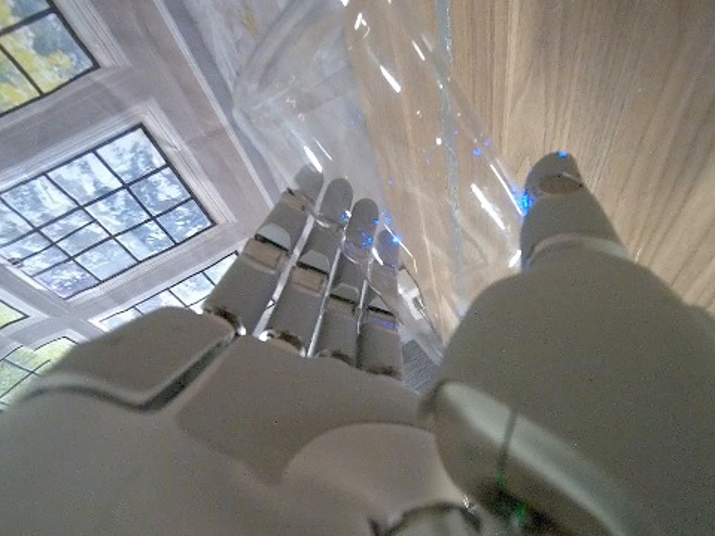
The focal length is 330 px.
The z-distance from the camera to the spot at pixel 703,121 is 5.6 inches.
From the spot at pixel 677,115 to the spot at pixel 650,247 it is 2.8 inches.
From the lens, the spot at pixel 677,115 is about 5.9 inches away.
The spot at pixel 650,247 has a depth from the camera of 7.5 inches.
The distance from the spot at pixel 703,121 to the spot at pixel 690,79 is 0.7 inches.
